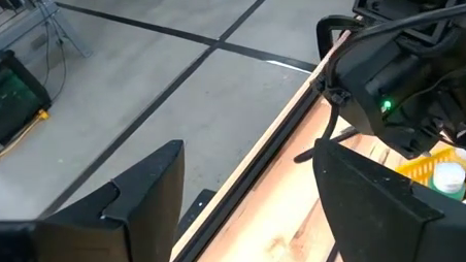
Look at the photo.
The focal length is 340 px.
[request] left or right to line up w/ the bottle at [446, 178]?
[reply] Right.
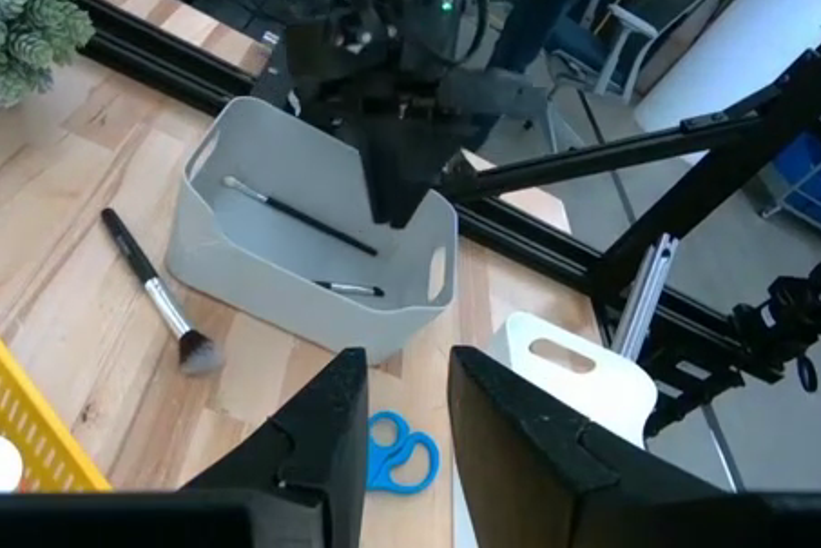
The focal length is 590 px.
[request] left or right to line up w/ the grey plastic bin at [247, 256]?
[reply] Left.
